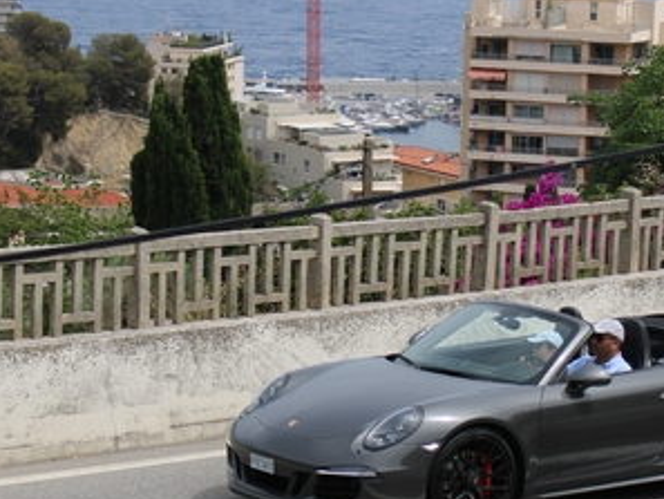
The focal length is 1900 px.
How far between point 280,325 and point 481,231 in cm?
227

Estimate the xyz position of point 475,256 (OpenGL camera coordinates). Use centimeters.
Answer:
(119, -6, -1584)

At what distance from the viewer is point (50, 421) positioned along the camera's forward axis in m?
13.4

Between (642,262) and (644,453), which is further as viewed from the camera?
(642,262)

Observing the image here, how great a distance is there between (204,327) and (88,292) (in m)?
1.39

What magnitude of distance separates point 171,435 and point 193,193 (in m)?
44.2

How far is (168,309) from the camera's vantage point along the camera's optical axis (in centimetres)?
1461

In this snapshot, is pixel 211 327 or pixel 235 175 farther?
pixel 235 175

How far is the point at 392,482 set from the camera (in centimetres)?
1127

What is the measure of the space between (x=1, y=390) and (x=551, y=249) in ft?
17.3

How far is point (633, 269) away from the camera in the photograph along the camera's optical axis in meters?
16.7

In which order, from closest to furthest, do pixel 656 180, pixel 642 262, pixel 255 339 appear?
pixel 255 339 → pixel 642 262 → pixel 656 180

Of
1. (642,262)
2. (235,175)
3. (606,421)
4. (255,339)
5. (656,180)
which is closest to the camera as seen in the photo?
(606,421)

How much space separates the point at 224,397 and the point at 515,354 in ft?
9.04

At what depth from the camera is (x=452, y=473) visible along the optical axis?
1159 cm

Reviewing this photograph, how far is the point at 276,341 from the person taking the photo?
567 inches

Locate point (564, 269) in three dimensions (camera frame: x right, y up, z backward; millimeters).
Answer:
(2010, -173, -16411)

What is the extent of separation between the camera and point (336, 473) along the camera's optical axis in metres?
11.3

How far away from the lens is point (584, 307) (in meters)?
16.2

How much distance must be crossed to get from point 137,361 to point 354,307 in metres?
1.96

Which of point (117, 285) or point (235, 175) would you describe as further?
point (235, 175)

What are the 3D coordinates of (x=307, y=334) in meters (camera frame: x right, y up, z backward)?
(-0.19, -0.65, -14.53)

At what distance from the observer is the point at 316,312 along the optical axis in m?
14.7
